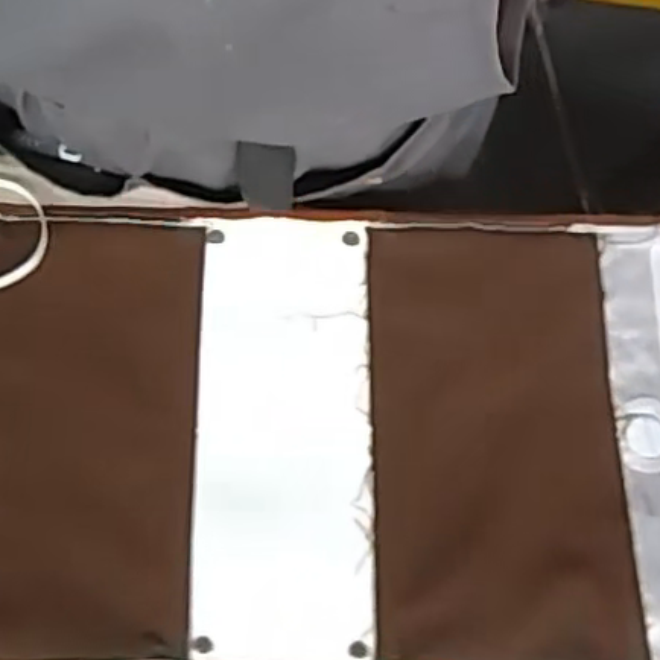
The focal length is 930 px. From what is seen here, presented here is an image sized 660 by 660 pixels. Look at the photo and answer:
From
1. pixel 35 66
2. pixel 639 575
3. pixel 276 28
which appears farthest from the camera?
pixel 639 575

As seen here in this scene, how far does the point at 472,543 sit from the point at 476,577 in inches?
0.58

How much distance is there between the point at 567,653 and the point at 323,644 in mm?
111

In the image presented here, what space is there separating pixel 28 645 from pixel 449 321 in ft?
0.853

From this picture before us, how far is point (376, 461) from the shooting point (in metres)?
0.494

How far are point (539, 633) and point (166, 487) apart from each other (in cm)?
18.6

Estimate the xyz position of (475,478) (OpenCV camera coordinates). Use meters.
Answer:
(0.070, 0.070, 0.490)

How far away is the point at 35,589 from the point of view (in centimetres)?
45.8

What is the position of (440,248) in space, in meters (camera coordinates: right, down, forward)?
(0.059, -0.046, 0.514)

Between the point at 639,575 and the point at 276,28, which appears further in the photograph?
the point at 639,575

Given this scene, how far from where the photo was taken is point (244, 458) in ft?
1.622

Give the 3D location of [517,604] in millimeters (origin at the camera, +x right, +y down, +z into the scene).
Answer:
(85, 123, 472)

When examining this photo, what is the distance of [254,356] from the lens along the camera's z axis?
50.2cm

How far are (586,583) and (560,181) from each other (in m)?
0.941

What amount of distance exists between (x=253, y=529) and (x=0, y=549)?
0.123 metres

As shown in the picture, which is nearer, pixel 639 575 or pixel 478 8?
pixel 478 8

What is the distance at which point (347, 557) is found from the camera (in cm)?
48.4

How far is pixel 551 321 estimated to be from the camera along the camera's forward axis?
510 millimetres

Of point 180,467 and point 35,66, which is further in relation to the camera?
point 180,467

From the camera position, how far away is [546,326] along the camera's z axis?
509mm

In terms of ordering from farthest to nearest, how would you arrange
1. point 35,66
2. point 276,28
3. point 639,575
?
1. point 639,575
2. point 35,66
3. point 276,28

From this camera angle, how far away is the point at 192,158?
0.426 m

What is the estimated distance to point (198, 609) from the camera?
475 mm
